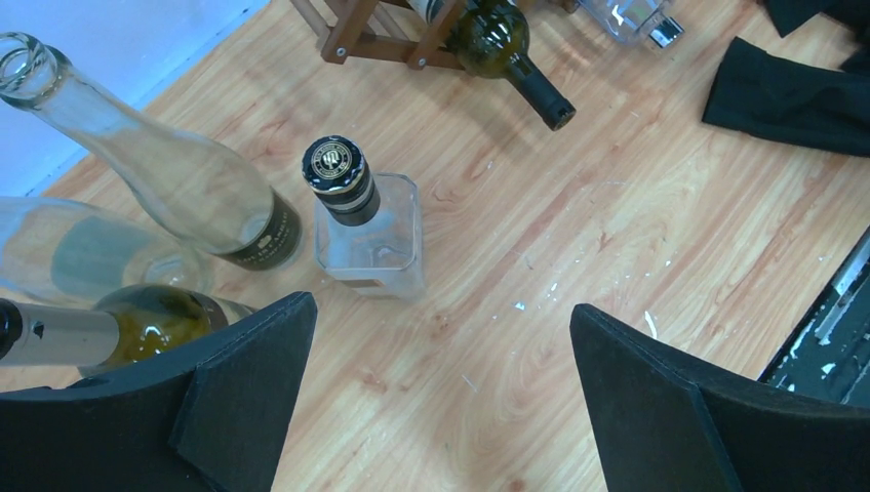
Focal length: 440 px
[request] If this picture were projected onto a translucent screen, which side would the labelled bottle at x=203, y=194 be on for someone watching from behind it: left or right?
[reply] right
[request] To line the green wine bottle at x=487, y=40 up vertically with the labelled bottle at x=203, y=194 in the picture, must the green wine bottle at x=487, y=40 slide to the right?
[reply] no
[request] To drag a selection box from the center of the labelled bottle at x=203, y=194 to the center of the green wine bottle at x=487, y=40 in top-origin pixel coordinates, would the y displacement be positive or negative?
[reply] negative
